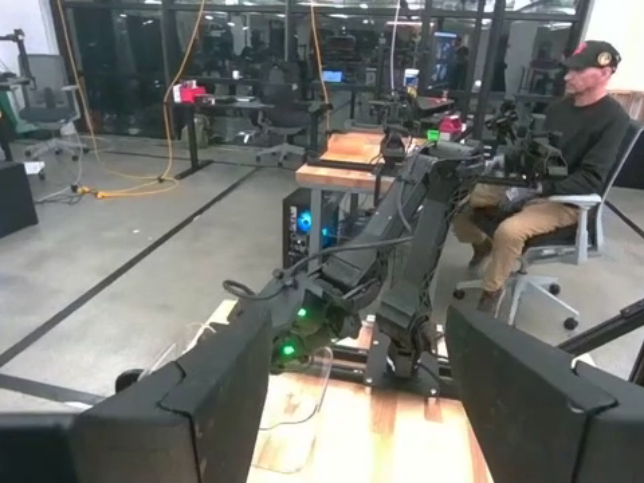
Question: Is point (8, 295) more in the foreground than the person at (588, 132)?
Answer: no

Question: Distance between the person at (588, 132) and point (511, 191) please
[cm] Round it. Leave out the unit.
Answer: 39

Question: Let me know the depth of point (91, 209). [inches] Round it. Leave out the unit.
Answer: 157

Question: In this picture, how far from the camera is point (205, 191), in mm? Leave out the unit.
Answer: 4599

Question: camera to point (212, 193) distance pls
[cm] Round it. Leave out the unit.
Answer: 451

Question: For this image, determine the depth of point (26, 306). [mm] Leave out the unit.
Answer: 2489

